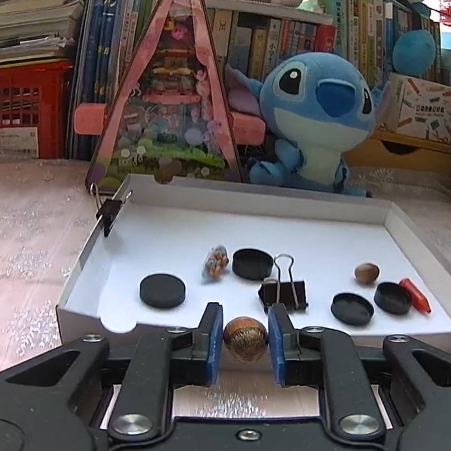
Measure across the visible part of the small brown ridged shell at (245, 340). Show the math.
Actual size ≈ 1.7 cm
Opposite edges: (245, 316), (245, 363)
Size in pixels = 363 − 316 = 47 px
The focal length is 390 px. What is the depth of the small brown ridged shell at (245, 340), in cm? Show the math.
Depth = focal length × actual size ÷ size in pixels = 390 × 1.7 ÷ 47 = 14.1 cm
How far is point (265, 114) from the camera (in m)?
0.461
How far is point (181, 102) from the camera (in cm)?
41.8
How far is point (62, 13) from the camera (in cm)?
39.6
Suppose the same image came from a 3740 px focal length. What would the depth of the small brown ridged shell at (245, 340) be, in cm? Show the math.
Depth = focal length × actual size ÷ size in pixels = 3740 × 1.7 ÷ 47 = 135.3 cm
